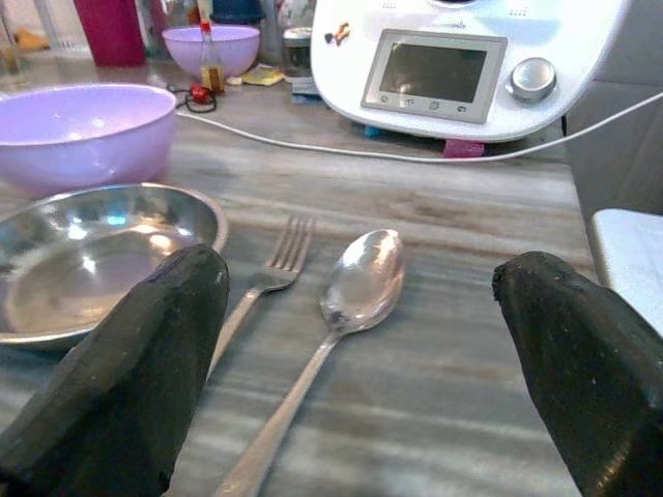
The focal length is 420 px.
The camera is separated from the spoon at (357, 285) by 21.5 centimeters.
In this image, the depth of the spot at (214, 288) is roughly 9.2 centimeters.
The spot at (60, 300) sits 21.4 centimeters from the camera.
The distance from the camera to the spot at (486, 461) is 15.0 centimeters.
Between the spot at (60, 300) and the spoon at (357, 285), the distance is 15.3 centimeters.
As the crow flies, the spot at (69, 124) to the spot at (175, 338) is 33.8 centimeters.
The camera sees the spot at (354, 220) at a depth of 28.8 centimeters.
